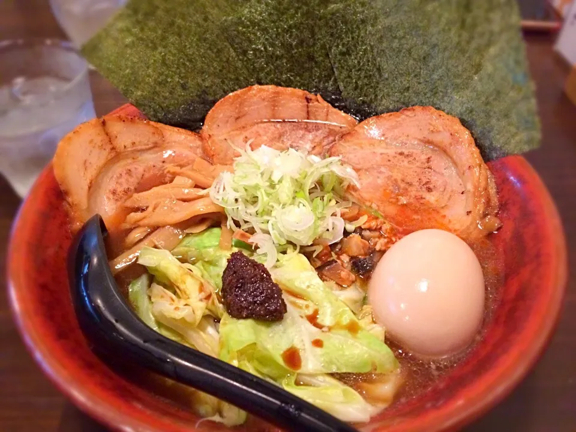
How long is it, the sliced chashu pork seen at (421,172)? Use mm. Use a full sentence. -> Measured along its longest side, the sliced chashu pork seen at (421,172) is about 80 millimeters.
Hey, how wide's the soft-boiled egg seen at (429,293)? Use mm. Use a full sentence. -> The soft-boiled egg seen at (429,293) has a width of 46 millimeters.
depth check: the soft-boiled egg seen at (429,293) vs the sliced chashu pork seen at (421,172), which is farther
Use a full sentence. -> Of the pair the soft-boiled egg seen at (429,293) and the sliced chashu pork seen at (421,172), the one farther out is the sliced chashu pork.
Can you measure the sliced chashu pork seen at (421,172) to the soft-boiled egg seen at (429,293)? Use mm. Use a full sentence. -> Measured in 3D, the distance from the sliced chashu pork seen at (421,172) to the soft-boiled egg seen at (429,293) is 69 millimeters.
